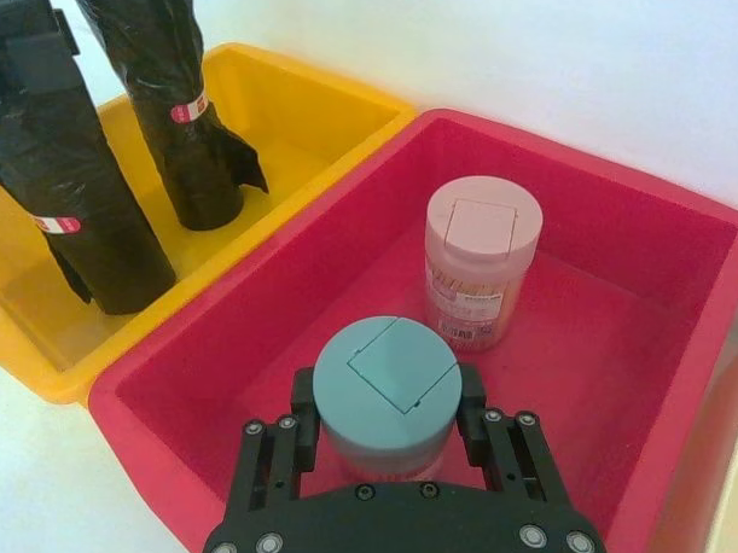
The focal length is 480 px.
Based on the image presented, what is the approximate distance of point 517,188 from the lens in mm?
212

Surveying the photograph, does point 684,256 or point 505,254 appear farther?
point 684,256

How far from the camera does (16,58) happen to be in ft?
0.55

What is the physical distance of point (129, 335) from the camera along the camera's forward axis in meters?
0.19

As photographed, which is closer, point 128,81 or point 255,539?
point 255,539

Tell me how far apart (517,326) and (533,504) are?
0.17 meters

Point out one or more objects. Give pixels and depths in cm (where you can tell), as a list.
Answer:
- pink-lidded jar (483,248): 19.3 cm
- red-and-white band (56,225)

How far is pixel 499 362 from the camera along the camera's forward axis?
0.25 meters

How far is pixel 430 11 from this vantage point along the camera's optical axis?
10.33 inches

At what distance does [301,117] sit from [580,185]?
0.646 feet

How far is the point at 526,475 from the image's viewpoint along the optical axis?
0.413 ft

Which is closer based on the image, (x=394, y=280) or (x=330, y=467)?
(x=330, y=467)

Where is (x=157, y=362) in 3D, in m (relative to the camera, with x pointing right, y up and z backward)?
(-0.083, -0.034, -0.185)

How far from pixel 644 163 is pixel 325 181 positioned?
0.532 feet

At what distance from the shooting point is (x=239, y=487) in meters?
0.12

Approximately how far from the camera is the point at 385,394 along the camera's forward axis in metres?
0.15

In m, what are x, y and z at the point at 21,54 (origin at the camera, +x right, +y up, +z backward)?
(-0.125, 0.080, -0.169)

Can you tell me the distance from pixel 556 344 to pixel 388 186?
4.90 inches
